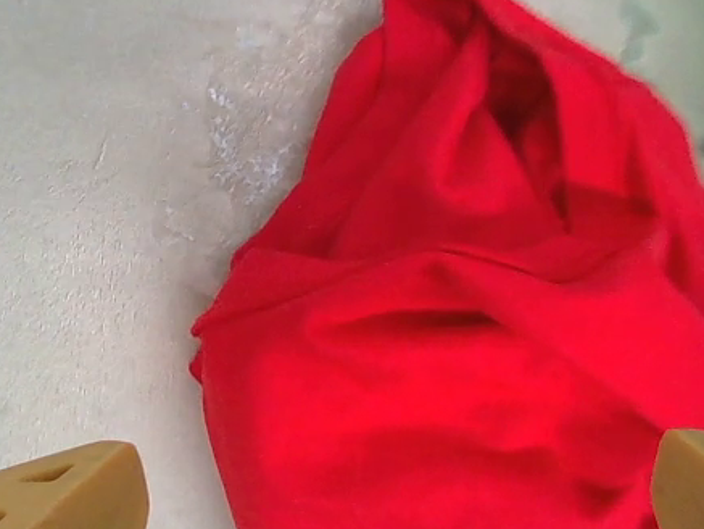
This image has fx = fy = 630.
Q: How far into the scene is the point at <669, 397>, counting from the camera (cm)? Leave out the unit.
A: 18.3
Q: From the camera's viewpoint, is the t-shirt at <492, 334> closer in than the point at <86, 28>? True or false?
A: true
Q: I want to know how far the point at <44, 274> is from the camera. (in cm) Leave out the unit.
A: 20.0
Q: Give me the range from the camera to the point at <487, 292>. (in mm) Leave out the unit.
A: 173
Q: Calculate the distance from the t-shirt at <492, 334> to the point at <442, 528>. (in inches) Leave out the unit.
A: 2.2
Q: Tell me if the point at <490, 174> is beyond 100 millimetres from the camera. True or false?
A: true
